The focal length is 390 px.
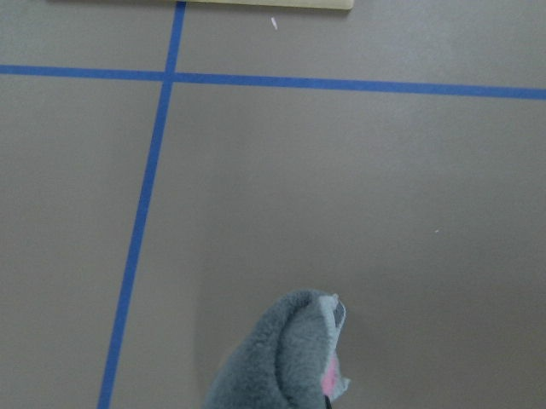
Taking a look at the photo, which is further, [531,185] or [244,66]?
[244,66]

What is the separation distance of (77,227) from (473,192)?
0.340 meters

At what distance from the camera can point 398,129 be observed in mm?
341

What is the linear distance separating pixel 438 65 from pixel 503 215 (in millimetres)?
142

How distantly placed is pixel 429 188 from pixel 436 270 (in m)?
0.067

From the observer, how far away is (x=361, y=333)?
308 mm

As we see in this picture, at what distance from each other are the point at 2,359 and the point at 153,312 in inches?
5.32

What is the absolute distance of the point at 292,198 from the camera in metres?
0.337

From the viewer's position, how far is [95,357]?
0.323 metres

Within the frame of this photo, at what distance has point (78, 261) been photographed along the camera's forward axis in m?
0.342

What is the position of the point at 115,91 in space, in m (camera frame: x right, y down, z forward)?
(-0.151, -0.107, 0.376)

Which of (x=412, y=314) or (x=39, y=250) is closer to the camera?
(x=412, y=314)

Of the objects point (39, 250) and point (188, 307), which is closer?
point (188, 307)

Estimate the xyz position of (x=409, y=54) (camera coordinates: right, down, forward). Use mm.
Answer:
(123, -135, 356)

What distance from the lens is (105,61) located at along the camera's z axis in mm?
385

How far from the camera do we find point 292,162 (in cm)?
34.4

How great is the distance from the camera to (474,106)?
0.340m

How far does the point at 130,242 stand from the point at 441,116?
0.291 m

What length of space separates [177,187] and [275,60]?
0.147 metres

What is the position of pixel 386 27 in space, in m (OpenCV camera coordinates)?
(0.103, -0.162, 0.364)

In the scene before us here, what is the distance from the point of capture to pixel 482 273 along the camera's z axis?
310 mm
